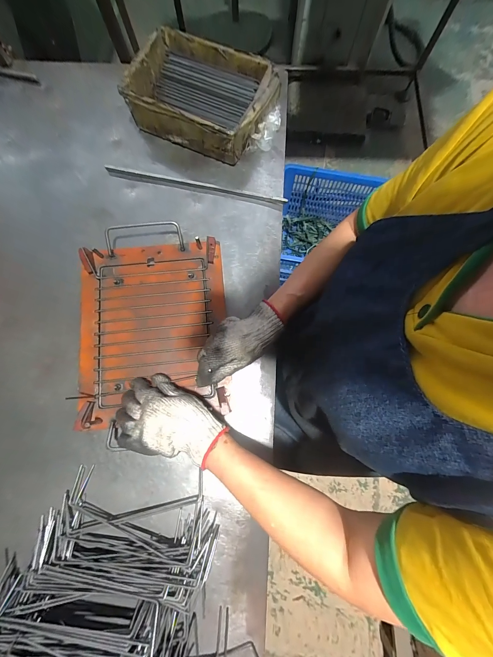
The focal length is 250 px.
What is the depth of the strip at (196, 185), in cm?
50.1
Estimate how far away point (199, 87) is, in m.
0.47
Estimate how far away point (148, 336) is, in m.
0.42
